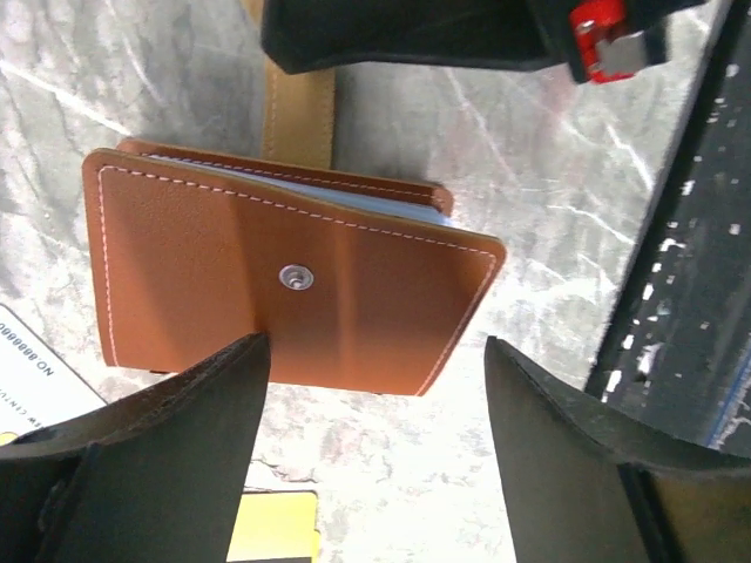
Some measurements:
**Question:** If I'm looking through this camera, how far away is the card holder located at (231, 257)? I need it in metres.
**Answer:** Approximately 0.131 metres

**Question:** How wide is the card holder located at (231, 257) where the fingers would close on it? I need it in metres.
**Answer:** Approximately 0.067 metres

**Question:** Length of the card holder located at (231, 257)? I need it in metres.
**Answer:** Approximately 0.104 metres

